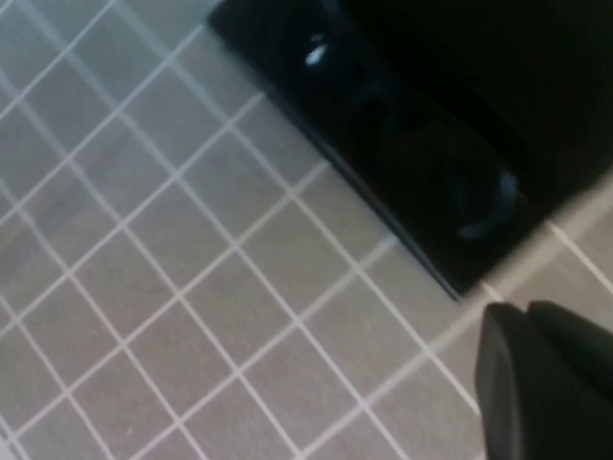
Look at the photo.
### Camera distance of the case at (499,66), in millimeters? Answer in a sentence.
The depth of the case at (499,66) is 247 millimeters.

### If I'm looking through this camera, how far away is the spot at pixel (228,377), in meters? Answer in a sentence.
The camera sees the spot at pixel (228,377) at a depth of 0.281 meters.

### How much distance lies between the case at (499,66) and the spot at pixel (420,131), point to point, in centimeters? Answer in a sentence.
The actual distance between the case at (499,66) and the spot at pixel (420,131) is close to 4.2 centimeters.

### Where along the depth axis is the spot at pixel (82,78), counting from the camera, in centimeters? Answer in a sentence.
The spot at pixel (82,78) sits 31.2 centimeters from the camera.

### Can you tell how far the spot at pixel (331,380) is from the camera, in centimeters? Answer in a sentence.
Along the camera's viewing axis, the spot at pixel (331,380) is 27.2 centimeters out.

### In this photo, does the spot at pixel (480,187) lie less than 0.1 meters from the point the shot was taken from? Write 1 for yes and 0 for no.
0

